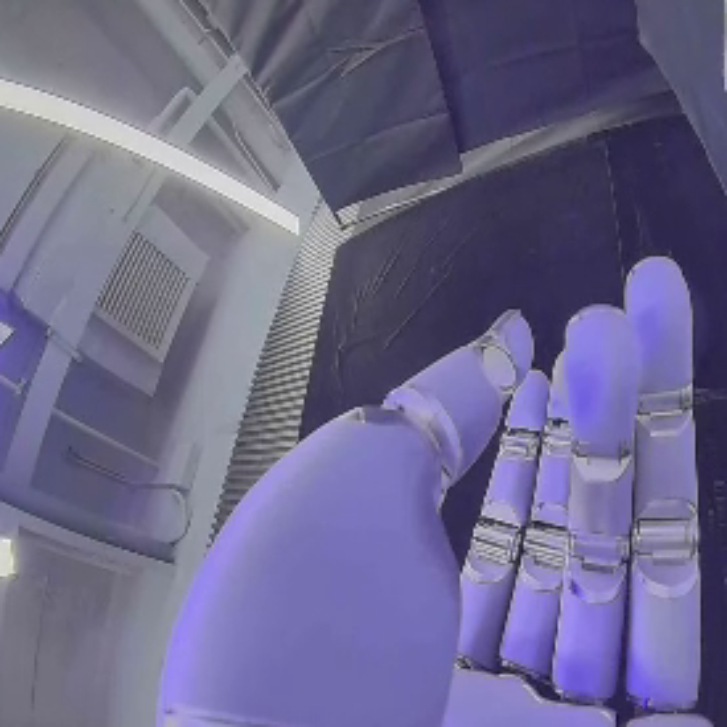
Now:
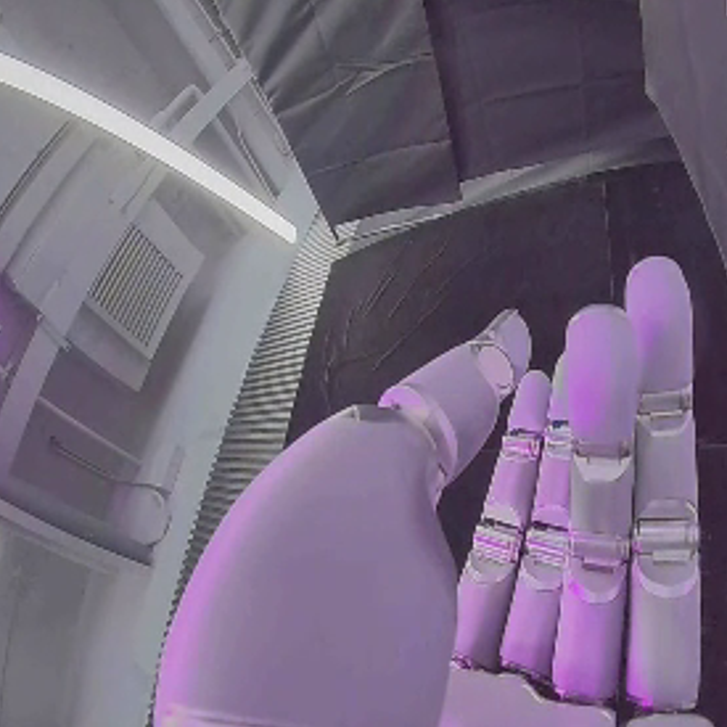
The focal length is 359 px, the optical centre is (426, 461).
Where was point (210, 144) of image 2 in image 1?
[207, 143]
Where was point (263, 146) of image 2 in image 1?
[260, 141]
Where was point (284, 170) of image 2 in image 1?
[282, 162]
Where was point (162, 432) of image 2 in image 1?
[178, 432]
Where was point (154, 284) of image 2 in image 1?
[161, 287]
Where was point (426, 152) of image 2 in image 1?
[425, 126]
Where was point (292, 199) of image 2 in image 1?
[292, 190]
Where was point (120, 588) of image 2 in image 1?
[145, 588]
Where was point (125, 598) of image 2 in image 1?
[150, 598]
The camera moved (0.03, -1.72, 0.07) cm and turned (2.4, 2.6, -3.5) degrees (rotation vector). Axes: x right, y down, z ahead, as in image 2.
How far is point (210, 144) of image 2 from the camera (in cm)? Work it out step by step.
In image 1: (207, 143)
Lens distortion: too large to triangulate
Depth by eye ≈ 179.6 cm
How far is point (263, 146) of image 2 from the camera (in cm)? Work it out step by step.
In image 1: (260, 141)
Lens distortion: too large to triangulate
Depth by eye ≈ 208.7 cm
